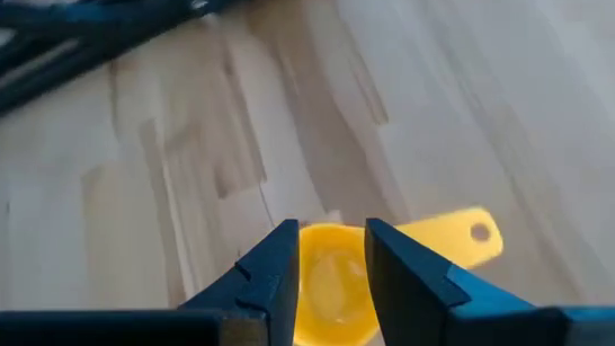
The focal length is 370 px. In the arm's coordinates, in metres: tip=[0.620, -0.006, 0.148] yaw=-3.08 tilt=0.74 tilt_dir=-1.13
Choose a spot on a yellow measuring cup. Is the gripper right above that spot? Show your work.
Yellow measuring cup: at (337, 326)
Where the gripper would land: (389, 264)
Error right in the picture ≈ -0.032 m
Error up in the picture ≈ -0.037 m
Picture right, in the arm's axes = (cos(yaw), sin(yaw)) = (cos(-3.08), sin(-3.08)) = (-0.998, -0.062)
Picture up, in the arm's axes = (-sin(yaw), cos(yaw)) = (0.062, -0.998)
Move = error right × picture right + error up × picture up = -0.032 × (-0.998, -0.062) + (-0.037) × (0.062, -0.998) = (0.030, 0.039) m
Target = tip + move = (0.620, -0.006) + (0.030, 0.039) = (0.650, 0.033) m
Length of the move = √(0.030² + 0.039²) = 0.049 m
Lined up (within 0.02 m)? 0.049 ≥ 0.02, so no
